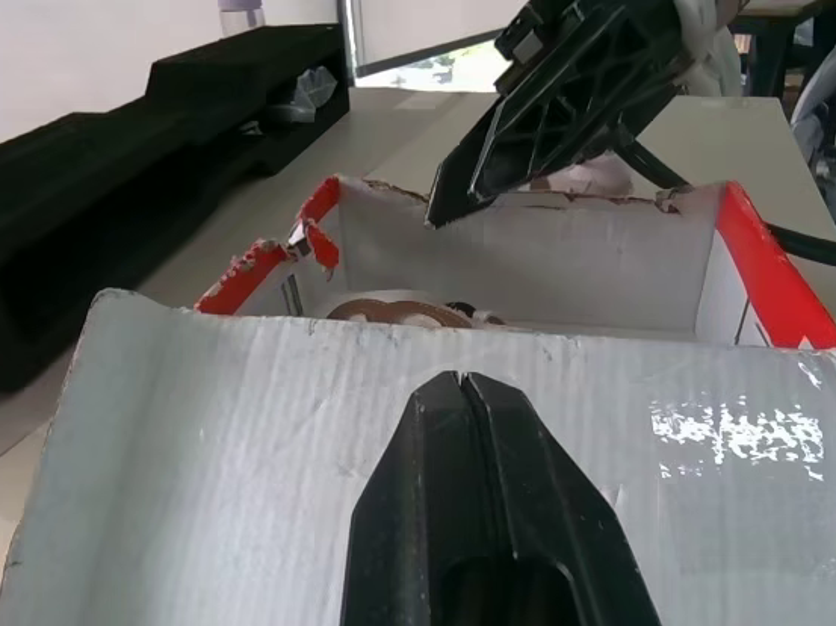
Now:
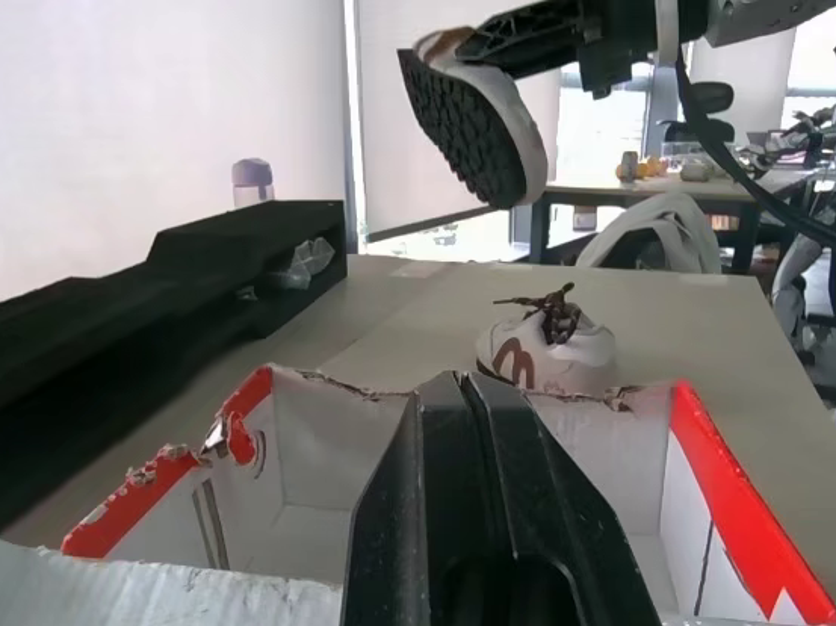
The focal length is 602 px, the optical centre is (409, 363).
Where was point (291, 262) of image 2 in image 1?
[293, 94]
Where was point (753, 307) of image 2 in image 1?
[775, 131]
